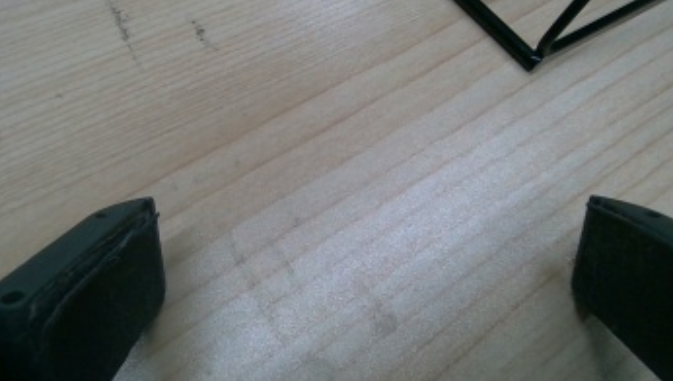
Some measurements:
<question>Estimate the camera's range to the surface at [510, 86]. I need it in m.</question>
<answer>0.125 m</answer>
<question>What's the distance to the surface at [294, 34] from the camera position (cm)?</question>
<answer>13.3 cm</answer>
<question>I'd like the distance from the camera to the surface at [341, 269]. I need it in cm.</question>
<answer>10.1 cm</answer>
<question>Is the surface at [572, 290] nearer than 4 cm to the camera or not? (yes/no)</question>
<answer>no</answer>
